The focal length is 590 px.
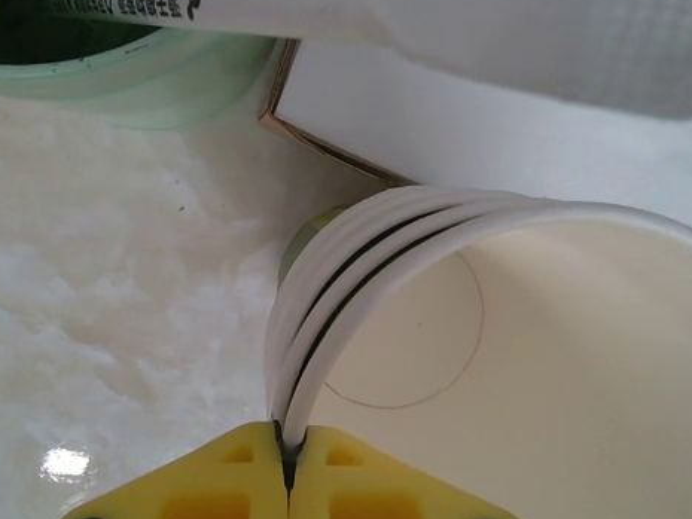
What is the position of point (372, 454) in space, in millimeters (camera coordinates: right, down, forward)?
(4, 27, 82)

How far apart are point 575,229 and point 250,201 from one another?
165 millimetres

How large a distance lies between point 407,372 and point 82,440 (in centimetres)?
16.4

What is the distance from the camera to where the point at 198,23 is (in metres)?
0.07

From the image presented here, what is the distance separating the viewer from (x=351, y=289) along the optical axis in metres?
0.09

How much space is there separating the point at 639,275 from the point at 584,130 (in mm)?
130

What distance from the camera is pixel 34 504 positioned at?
0.25 m

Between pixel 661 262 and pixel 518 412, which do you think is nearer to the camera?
pixel 661 262

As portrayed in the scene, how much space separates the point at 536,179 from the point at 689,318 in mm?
121

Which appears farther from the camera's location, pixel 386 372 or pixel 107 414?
pixel 107 414

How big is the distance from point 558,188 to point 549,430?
110 mm

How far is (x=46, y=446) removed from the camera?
24.9cm

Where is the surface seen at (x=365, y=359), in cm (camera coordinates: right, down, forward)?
(0.5, 2.9, 17.3)

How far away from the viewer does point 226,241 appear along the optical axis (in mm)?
249

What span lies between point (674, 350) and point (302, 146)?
0.17m

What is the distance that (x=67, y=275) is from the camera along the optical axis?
0.784 feet

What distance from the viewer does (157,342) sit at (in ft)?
0.82

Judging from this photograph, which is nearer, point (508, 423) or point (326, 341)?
point (326, 341)

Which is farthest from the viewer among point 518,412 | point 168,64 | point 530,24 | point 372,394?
point 372,394

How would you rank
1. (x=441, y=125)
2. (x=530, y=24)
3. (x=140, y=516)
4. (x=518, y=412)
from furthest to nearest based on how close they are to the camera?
1. (x=441, y=125)
2. (x=518, y=412)
3. (x=140, y=516)
4. (x=530, y=24)

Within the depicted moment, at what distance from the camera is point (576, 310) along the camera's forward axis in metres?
0.13

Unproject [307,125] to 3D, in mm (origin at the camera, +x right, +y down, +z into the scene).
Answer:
(-13, -45, 194)

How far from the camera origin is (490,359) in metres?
0.16
